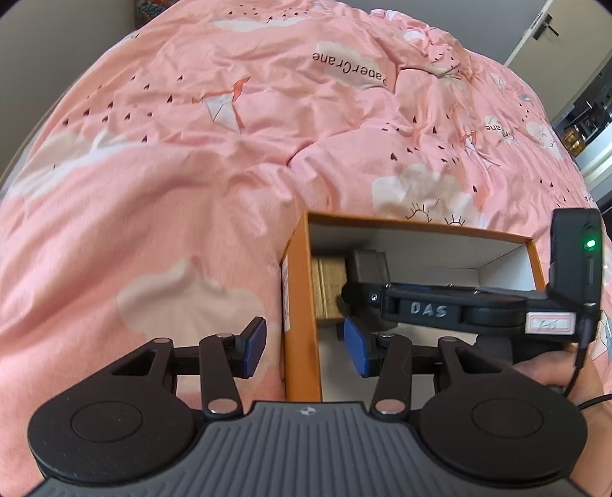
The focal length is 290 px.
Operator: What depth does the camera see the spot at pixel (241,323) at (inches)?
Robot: 9.4 inches
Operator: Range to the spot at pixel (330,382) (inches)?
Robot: 10.8 inches
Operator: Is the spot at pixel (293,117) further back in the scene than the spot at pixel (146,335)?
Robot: yes
